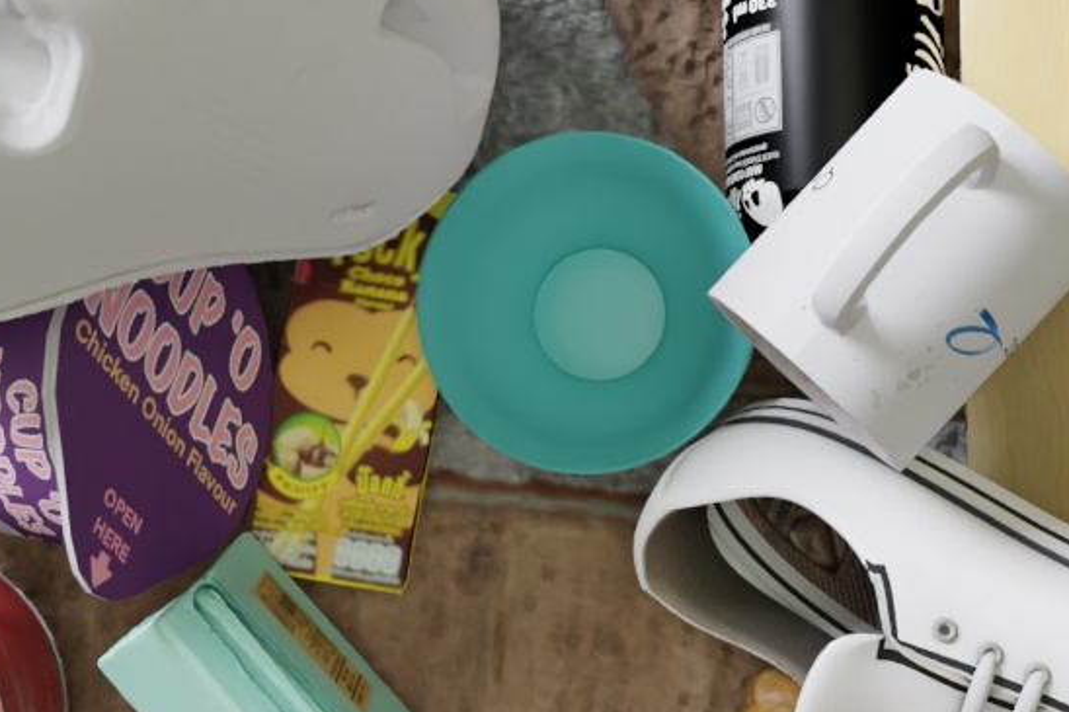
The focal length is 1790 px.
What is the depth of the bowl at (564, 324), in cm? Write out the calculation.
Endpoints: (583, 132), (583, 475)
True span ≈ 12.5 cm
Span in the image = 475 - 132 = 343 px
Distance from the camera = focal length * true span / span in the image = 1790 * 12.5 / 343 = 65.2 cm
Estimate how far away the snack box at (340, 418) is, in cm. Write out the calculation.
Endpoints: (450, 195), (387, 592)
True span ≈ 14.8 cm
Span in the image = sqrt((450 - 387)^2 + (592 - 195)^2) = 402 px
Distance from the camera = focal length * true span / span in the image = 1790 * 14.8 / 402 = 65.9 cm
